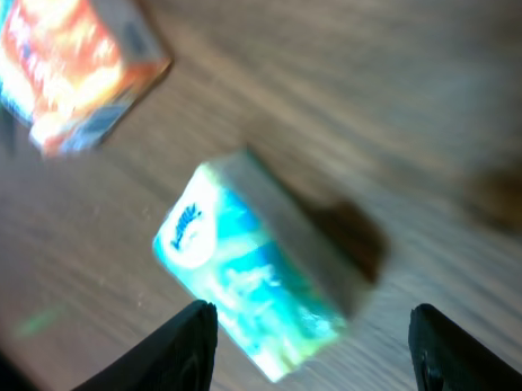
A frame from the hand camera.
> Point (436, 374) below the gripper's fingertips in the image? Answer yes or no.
Yes.
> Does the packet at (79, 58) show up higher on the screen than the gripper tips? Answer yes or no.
Yes.
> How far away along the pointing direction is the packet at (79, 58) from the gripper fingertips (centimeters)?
The packet at (79, 58): 6.7 cm.
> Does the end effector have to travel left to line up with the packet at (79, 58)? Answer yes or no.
Yes.
